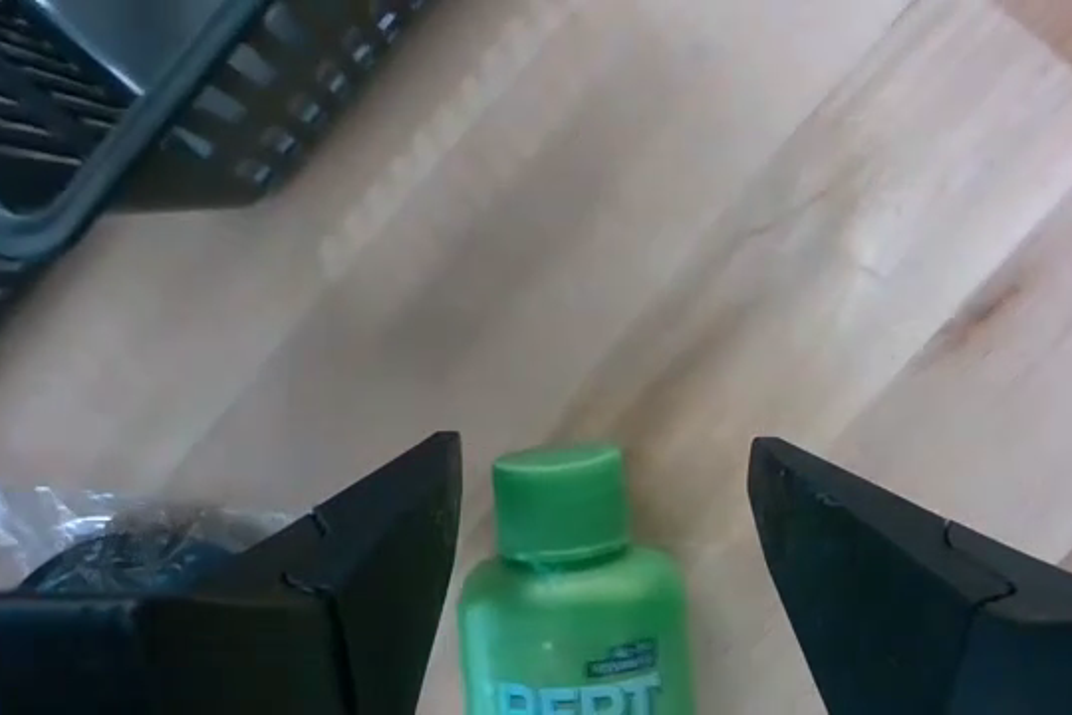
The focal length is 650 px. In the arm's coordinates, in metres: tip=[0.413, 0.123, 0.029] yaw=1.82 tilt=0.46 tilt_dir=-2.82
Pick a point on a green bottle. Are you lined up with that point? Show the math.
Green bottle: pixel (570, 606)
Going straight down, the gripper lands at: (605, 475)
Error right in the image ≈ -0.006 m
Error up in the image ≈ -0.018 m
Image right, in the arm's axes = (cos(yaw), sin(yaw)) = (cos(1.82), sin(1.82)) = (-0.247, 0.969)
Image up, in the arm's axes = (-sin(yaw), cos(yaw)) = (-0.969, -0.247)
Move = error right × image right + error up × image up = -0.006 × (-0.247, 0.969) + (-0.018) × (-0.969, -0.247) = (0.019, -0.001) m
Target = tip + move = (0.413, 0.123) + (0.019, -0.001) = (0.432, 0.122) m
Length of the move = √(0.019² + (-0.001)²) = 0.019 m
Lined up (within 0.02 m)? 0.019 < 0.02, so yes
